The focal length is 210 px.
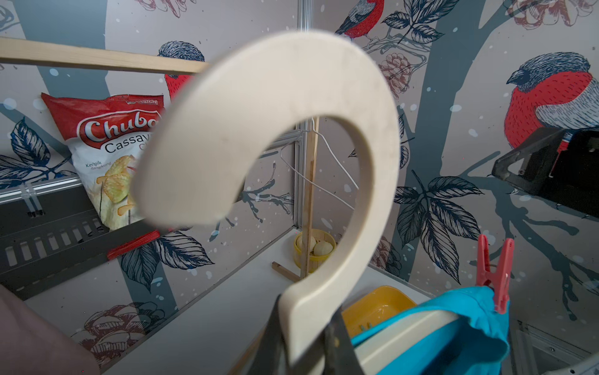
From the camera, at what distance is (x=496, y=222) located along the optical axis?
0.59 m

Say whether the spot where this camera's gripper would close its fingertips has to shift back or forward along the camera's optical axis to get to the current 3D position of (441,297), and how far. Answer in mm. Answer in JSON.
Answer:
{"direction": "forward", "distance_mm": 59}

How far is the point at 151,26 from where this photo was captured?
17.36 inches

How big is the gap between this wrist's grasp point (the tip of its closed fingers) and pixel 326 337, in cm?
3.1

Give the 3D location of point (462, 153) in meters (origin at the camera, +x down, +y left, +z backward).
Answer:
(-0.078, -0.458, -0.587)

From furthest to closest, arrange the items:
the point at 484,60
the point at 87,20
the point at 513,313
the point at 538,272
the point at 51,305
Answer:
the point at 513,313, the point at 538,272, the point at 484,60, the point at 51,305, the point at 87,20

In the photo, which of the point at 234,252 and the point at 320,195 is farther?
the point at 320,195

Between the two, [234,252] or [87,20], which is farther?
[234,252]

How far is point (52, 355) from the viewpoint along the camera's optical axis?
0.909ft

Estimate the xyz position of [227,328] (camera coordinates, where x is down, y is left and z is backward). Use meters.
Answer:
(0.371, 0.194, -0.574)

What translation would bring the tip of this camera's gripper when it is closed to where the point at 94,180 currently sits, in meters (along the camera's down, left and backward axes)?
(-0.055, 0.339, -0.254)

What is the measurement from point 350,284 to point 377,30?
2.461 ft

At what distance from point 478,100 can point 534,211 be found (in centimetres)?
29.9

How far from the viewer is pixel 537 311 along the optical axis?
0.58 meters

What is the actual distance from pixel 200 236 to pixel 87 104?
41.6 cm

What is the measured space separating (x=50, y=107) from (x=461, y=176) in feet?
3.02

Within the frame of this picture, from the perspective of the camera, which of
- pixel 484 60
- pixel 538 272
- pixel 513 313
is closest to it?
pixel 484 60

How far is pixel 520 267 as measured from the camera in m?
0.58

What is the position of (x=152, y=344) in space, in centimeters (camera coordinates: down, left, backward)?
(38.1, 36.9, -53.2)

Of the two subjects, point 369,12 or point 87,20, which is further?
point 369,12

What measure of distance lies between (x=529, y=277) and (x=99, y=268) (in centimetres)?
109.2

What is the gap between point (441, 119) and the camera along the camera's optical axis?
23.37 inches

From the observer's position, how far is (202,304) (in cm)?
63.4

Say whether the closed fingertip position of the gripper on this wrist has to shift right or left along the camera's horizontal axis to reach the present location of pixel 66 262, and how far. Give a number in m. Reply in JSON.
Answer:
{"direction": "left", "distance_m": 0.324}

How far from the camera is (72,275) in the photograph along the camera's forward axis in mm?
439

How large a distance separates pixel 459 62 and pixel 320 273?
0.69m

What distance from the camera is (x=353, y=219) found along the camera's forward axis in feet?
0.23
